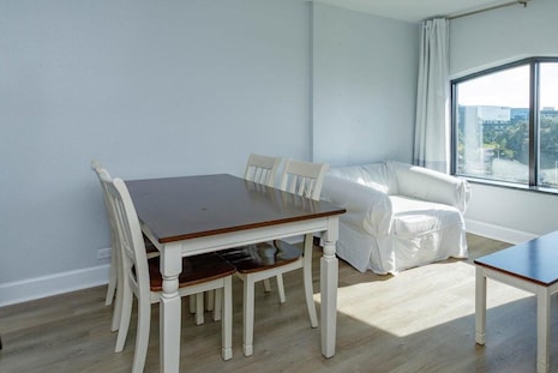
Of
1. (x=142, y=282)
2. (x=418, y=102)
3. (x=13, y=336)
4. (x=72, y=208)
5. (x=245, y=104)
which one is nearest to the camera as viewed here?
(x=142, y=282)

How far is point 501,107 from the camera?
4025 mm

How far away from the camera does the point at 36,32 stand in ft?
8.52

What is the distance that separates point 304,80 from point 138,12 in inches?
62.7

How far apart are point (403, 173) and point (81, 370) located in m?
3.26

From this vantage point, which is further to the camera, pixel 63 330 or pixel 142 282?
pixel 63 330

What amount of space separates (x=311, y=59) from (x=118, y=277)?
259cm

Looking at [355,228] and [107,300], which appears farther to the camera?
[355,228]

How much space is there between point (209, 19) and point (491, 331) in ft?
9.91

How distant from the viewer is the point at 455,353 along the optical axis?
208cm

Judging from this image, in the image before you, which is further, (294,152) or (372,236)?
(294,152)

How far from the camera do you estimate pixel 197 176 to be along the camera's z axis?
303 centimetres

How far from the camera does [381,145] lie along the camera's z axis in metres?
4.41

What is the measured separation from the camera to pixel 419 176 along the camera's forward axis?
391 cm

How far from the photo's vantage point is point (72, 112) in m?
2.76

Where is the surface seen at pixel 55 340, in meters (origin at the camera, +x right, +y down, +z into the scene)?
(-1.23, 0.84, 2.27)

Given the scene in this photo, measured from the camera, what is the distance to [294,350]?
213cm

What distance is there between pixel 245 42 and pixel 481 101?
272 centimetres

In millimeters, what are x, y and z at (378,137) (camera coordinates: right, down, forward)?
(1147, -570, 4381)

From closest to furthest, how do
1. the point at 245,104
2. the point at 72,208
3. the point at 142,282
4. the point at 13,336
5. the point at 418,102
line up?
the point at 142,282, the point at 13,336, the point at 72,208, the point at 245,104, the point at 418,102

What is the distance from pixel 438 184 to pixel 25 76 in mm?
3491

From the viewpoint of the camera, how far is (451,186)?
11.8ft

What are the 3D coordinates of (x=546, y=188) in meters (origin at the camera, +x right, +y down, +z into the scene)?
(2.63, 0.02, 3.73)
